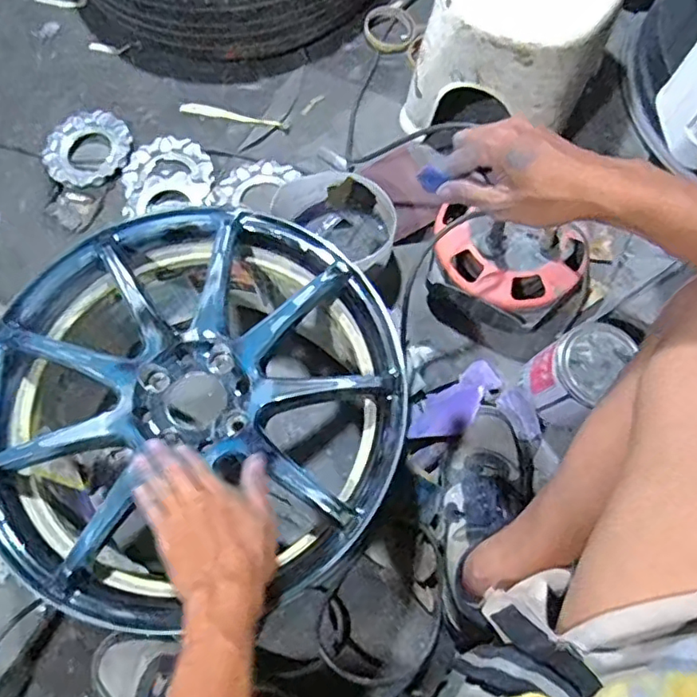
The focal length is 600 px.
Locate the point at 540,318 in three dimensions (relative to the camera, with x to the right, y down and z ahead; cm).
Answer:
(24.8, -3.9, 77.8)

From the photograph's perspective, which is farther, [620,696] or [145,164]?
[145,164]

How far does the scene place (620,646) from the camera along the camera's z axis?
422 millimetres

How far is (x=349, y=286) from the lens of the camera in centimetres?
65.5

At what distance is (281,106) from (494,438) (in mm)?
617

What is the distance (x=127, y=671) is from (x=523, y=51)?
844 millimetres

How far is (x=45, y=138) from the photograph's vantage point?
3.074 ft

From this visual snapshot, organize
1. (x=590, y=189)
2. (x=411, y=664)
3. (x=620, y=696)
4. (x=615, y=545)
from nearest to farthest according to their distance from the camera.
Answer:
1. (x=620, y=696)
2. (x=590, y=189)
3. (x=615, y=545)
4. (x=411, y=664)

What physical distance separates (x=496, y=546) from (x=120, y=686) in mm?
435

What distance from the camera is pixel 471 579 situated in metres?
0.651

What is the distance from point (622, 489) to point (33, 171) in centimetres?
91.4

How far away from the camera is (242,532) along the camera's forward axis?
50.4 centimetres

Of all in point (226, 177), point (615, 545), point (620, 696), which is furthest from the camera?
point (226, 177)

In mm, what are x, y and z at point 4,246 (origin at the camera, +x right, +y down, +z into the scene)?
(-506, -150, 885)

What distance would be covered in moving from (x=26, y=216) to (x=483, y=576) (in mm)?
809

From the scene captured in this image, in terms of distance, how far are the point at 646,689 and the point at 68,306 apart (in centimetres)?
63.2

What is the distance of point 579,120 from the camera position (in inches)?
36.56

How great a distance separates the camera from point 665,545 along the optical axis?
437 millimetres

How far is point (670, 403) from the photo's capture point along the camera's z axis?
443mm

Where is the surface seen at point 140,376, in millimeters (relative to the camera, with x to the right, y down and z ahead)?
(-219, 30, 633)

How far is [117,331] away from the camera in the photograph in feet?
2.560

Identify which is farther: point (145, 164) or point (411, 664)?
point (145, 164)

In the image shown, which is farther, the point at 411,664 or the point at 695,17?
the point at 695,17
